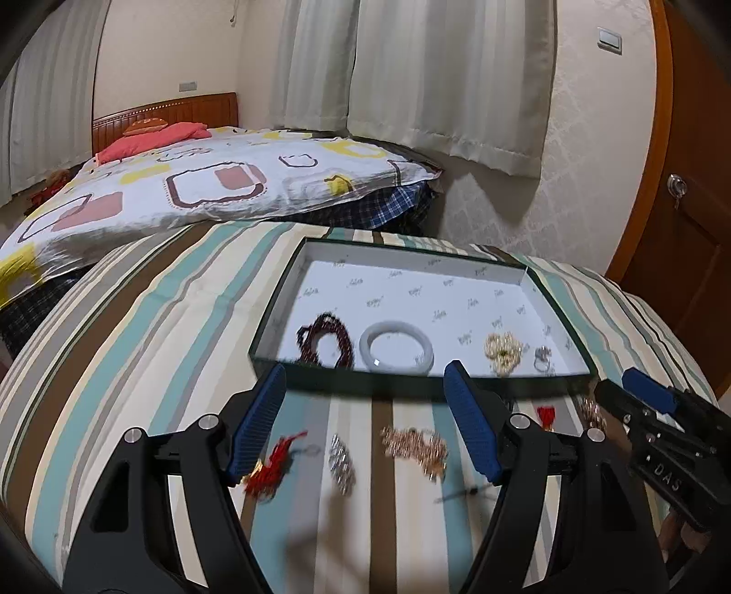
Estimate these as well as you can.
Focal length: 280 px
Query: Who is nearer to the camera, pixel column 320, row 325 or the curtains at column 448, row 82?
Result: Pixel column 320, row 325.
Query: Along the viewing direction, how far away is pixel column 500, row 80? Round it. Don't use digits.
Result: Twenty-four inches.
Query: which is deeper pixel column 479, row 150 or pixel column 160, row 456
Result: Pixel column 479, row 150.
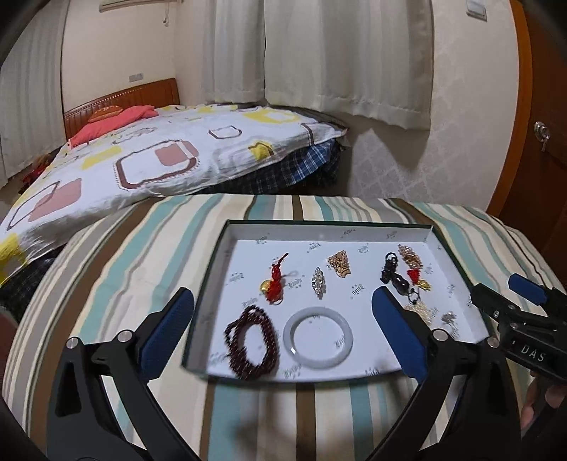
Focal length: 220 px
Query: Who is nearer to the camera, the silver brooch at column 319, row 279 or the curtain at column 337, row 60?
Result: The silver brooch.
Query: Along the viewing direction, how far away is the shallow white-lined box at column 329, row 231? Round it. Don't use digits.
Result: Twelve inches.
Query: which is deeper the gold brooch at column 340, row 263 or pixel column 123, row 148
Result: Pixel column 123, row 148.
